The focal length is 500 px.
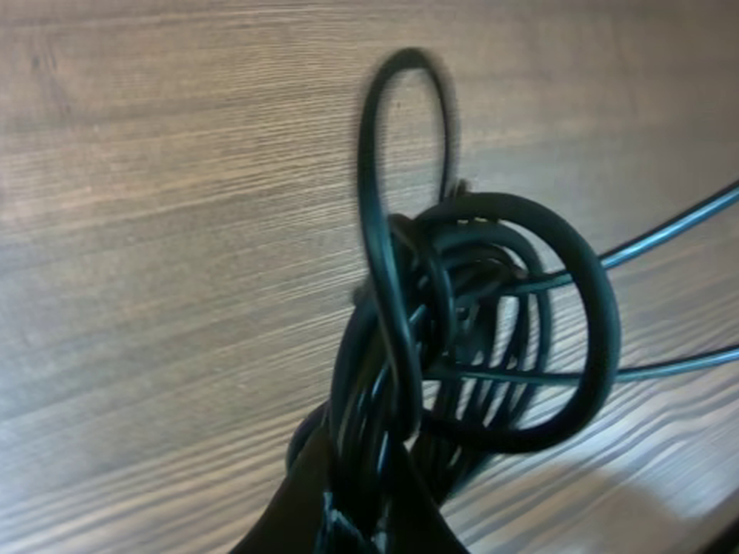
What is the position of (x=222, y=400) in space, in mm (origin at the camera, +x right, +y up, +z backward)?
(-78, -65, -261)

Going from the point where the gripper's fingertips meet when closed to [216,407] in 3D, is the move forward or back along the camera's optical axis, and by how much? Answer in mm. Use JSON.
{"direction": "forward", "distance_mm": 164}

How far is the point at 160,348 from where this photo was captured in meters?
0.252

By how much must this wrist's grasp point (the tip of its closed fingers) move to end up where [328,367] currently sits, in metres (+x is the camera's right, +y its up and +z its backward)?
(-0.021, -0.018, -0.194)

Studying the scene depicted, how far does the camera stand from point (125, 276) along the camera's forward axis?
250 mm

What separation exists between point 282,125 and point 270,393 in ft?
0.514

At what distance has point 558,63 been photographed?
1.342 ft

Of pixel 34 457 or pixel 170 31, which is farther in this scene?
pixel 170 31

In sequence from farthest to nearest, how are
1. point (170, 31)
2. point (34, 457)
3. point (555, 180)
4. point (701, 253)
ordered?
1. point (701, 253)
2. point (555, 180)
3. point (170, 31)
4. point (34, 457)

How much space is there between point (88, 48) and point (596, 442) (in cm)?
41.2

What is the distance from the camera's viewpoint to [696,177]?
1.527ft

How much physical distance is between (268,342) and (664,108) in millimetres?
420

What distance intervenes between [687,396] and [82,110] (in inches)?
18.96

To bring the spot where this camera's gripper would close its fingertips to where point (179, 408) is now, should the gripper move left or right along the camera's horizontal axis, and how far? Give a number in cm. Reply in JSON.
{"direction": "left", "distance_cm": 9.4}

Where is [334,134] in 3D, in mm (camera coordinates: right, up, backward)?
(-22, 89, -312)

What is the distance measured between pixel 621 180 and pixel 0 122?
1.413 feet

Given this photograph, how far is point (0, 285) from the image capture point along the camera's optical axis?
227mm

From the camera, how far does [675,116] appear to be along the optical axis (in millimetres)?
465

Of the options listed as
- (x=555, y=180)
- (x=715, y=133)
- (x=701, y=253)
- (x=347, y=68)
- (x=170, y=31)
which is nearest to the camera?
(x=170, y=31)

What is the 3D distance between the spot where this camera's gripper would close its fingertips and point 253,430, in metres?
0.187

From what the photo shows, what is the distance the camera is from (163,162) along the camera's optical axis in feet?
0.872

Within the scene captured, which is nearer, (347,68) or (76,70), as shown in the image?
(76,70)

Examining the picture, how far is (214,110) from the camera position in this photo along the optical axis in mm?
282

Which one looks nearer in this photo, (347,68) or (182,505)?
(182,505)

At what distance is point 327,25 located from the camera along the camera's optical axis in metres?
0.322

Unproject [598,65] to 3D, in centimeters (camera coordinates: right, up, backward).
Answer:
(19.5, 18.1, -42.9)

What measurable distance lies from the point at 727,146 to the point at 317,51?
1.392ft
